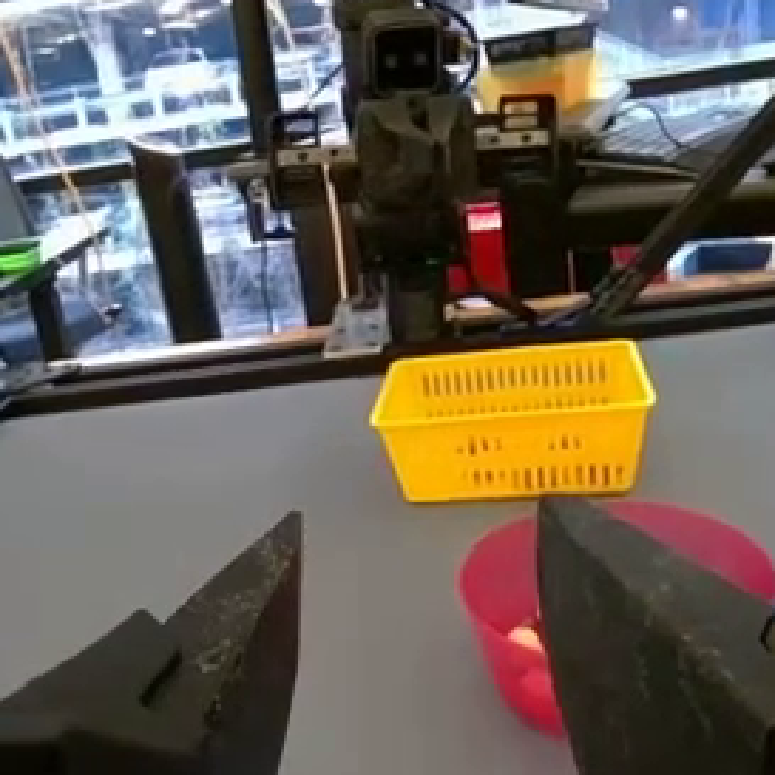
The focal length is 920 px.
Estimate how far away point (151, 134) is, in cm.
351.1
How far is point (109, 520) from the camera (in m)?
0.59
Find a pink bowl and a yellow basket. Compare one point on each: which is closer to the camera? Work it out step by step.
Pink bowl: pixel (498, 577), depth ≈ 40.4 cm
Yellow basket: pixel (512, 421), depth ≈ 50.3 cm
Depths: 40.4 < 50.3
Answer: pink bowl
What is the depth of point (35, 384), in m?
0.86
